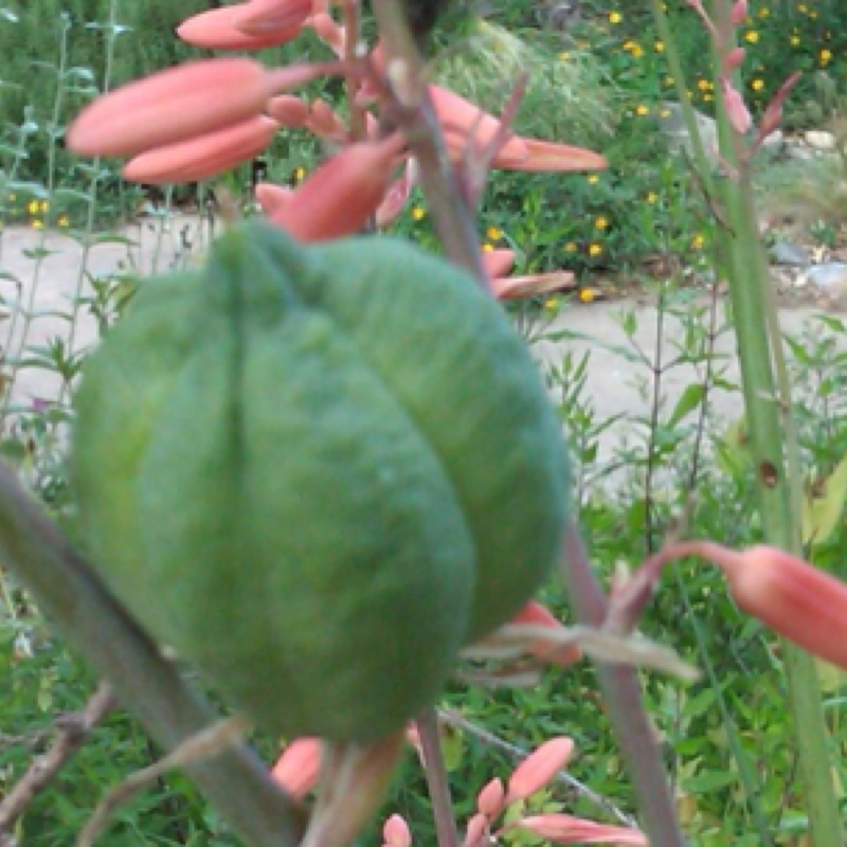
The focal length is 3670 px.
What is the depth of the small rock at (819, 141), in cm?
249.6
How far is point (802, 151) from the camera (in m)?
2.483
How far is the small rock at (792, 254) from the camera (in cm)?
221.4
